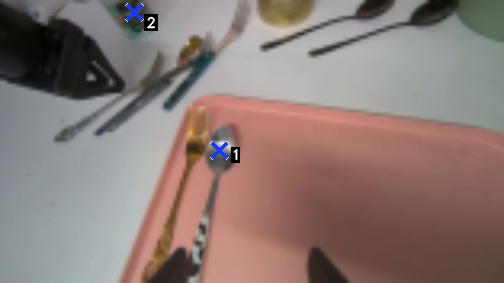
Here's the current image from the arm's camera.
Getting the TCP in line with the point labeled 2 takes 19.2 cm to the left and 13.5 cm up.
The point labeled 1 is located 14.7 cm from the end effector's fingertips.
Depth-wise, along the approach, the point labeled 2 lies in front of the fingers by 31.8 cm.
